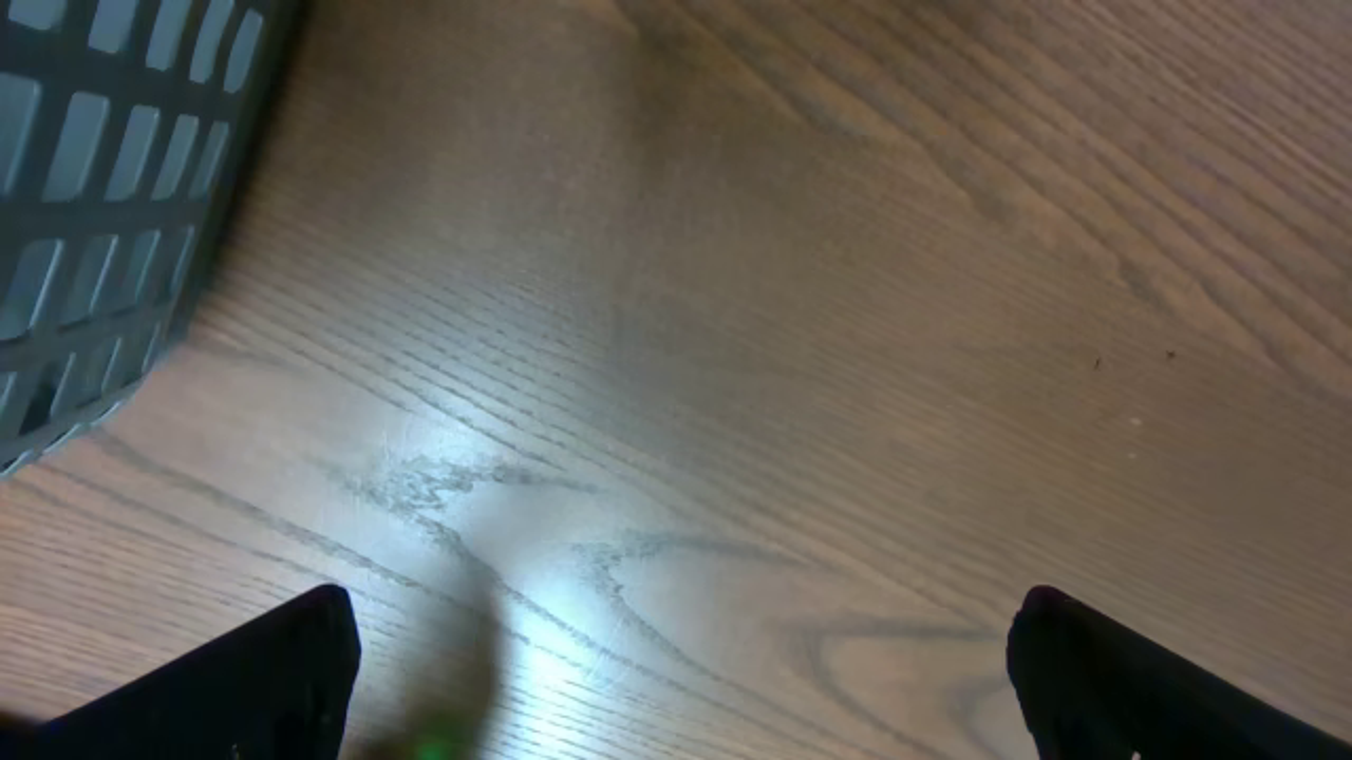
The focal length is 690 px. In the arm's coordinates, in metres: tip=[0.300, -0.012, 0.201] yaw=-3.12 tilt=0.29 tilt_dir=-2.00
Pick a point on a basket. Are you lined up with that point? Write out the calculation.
Basket: pixel (96, 193)
Spot straight below the gripper: (616, 366)
Offset right in the image ≈ -0.131 m
Offset up in the image ≈ 0.063 m
Image right, in the arm's axes = (cos(yaw), sin(yaw)) = (cos(-3.12), sin(-3.12)) = (-1.000, -0.022)
Image up, in the arm's axes = (-sin(yaw), cos(yaw)) = (0.022, -1.000)
Move = offset right · image right + offset up · image up = -0.131 · (-1.000, -0.022) + 0.063 · (0.022, -1.000) = (0.132, -0.060) m
New position = tip + move = (0.300, -0.012) + (0.132, -0.060) = (0.432, -0.072) m
Length of the move = √(0.132² + (-0.060)²) = 0.145 m
Lined up (within 0.02 m)? 0.145 ≥ 0.02, so no
